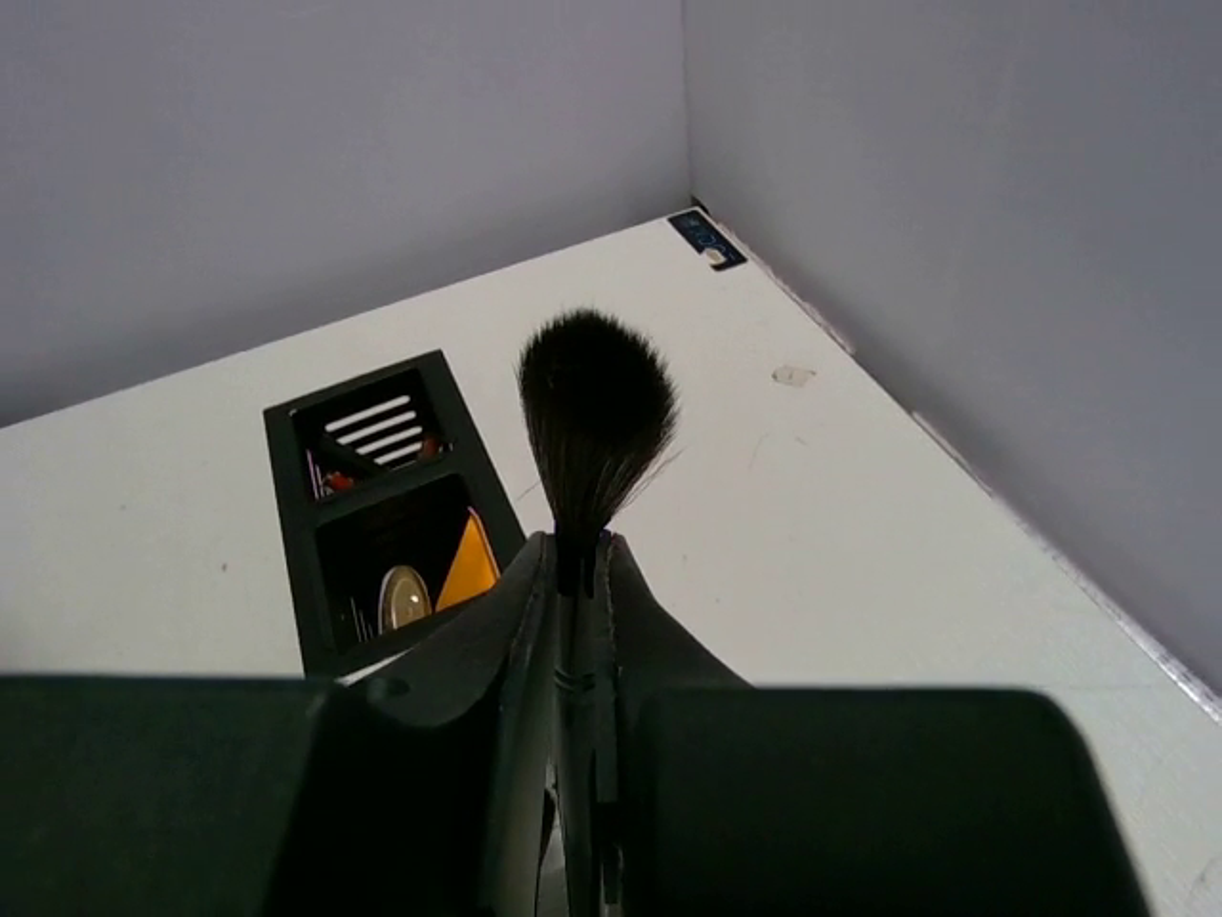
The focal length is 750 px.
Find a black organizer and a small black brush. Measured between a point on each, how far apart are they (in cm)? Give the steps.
Black organizer: at (392, 472), depth ≈ 37.8 cm
Small black brush: at (600, 405), depth ≈ 11.7 cm
Offset across the image ≈ 11.0 cm
Depth offset = 37.8 - 11.7 = 26.1 cm
Distance = √(offset across the image² + depth offset²) = √(11.0² + 26.1²) = 28.3 cm
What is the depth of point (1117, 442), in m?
0.408
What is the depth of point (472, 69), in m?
0.650
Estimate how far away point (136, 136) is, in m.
0.586
